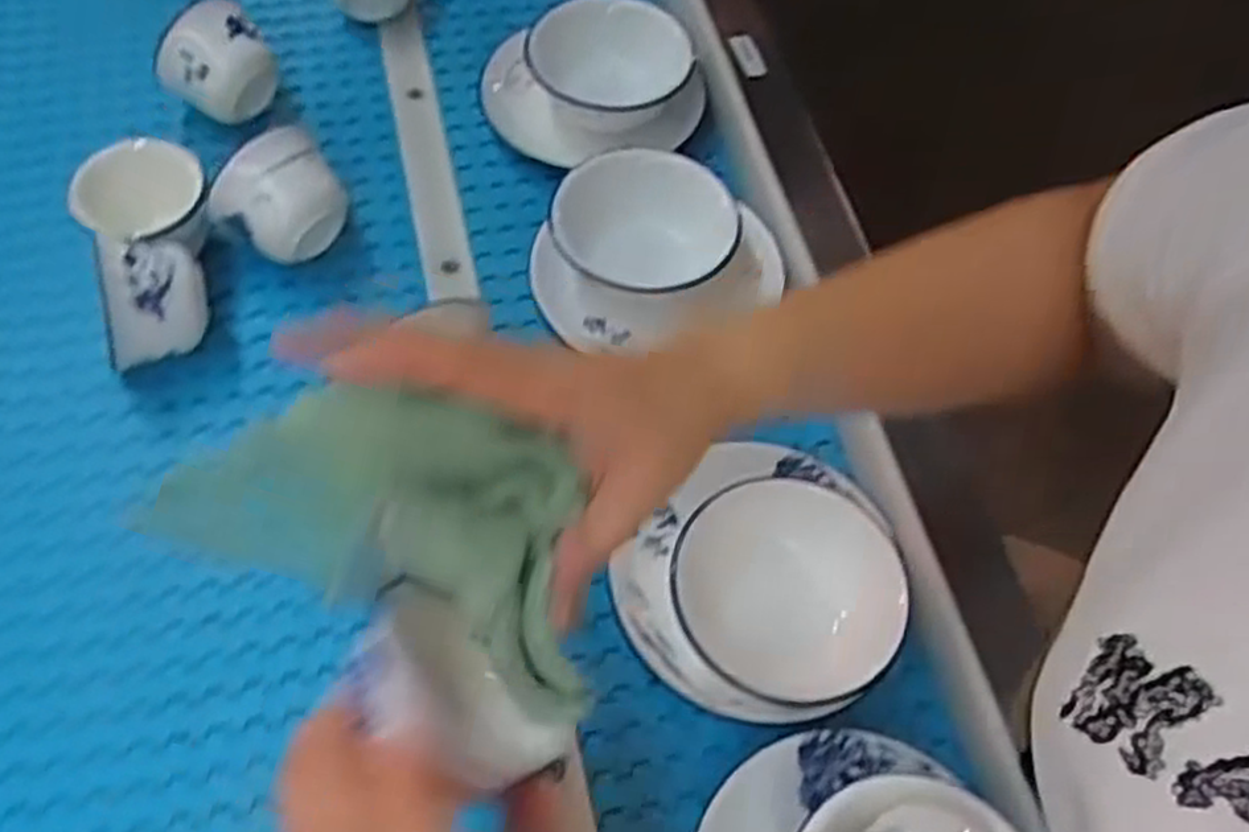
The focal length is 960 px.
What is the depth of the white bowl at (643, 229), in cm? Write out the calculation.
Edges: (546, 228), (741, 227)
Physical span ~ 11.8 cm
Span in the image = sqrt((741 - 546)**2 + (228 - 227)**2) = 195 px
Distance = focal length * physical span / span in the image = 960 * 11.8 / 195 = 58.1 cm
